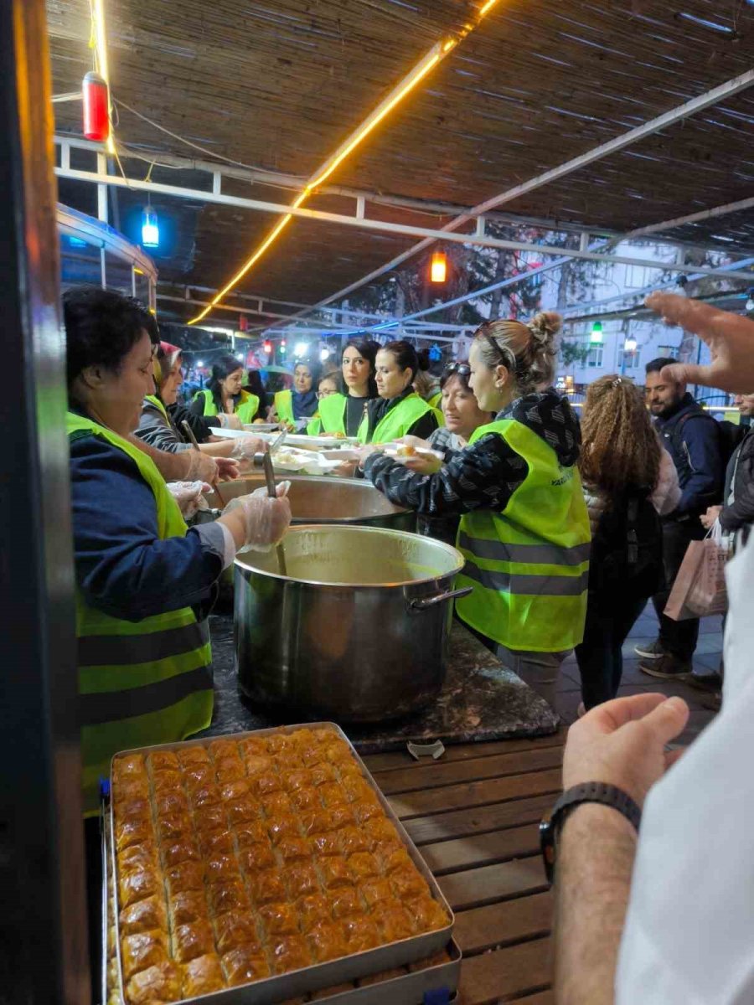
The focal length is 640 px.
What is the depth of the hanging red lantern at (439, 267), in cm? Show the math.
Endpoints: (438, 251), (438, 284)
Actual size ~ 37.0 cm
Apparent size = 284 - 251 = 33 px
Depth = focal length * actual size / apparent size = 640 * 37.0 / 33 = 717.6 cm
